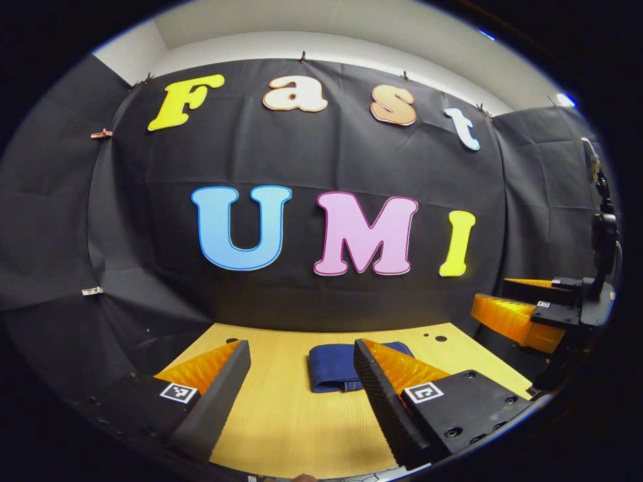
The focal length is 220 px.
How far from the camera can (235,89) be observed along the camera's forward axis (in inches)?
22.59

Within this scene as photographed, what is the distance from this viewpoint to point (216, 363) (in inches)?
3.95

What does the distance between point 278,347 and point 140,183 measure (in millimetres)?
908

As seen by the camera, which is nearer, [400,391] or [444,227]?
[400,391]

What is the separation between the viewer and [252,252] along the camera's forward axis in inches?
26.59

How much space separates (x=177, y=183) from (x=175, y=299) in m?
0.538

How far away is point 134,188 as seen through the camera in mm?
581

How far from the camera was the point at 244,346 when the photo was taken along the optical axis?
0.132 meters

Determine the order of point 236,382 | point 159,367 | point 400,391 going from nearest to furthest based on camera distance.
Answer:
point 400,391 → point 236,382 → point 159,367

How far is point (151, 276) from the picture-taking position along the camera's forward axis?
2.205 ft

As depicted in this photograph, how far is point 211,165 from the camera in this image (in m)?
0.609

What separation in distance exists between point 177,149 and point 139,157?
0.201 metres

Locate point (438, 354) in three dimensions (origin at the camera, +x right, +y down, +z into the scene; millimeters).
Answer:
(463, 487, 627)

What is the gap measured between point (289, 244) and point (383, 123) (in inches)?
23.84

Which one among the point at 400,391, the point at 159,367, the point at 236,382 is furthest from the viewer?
the point at 159,367

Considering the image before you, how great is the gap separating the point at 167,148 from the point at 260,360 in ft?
3.107

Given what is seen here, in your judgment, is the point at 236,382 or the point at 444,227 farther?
the point at 444,227

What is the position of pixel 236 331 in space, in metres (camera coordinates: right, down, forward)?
(-0.352, 0.431, 0.774)

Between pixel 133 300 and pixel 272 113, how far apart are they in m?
0.989

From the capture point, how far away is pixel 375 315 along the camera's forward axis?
2.583ft

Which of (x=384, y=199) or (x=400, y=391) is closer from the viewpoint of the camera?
(x=400, y=391)

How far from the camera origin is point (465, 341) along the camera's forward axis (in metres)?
0.678

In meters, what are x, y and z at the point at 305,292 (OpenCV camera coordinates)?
(-0.054, 0.209, 0.738)
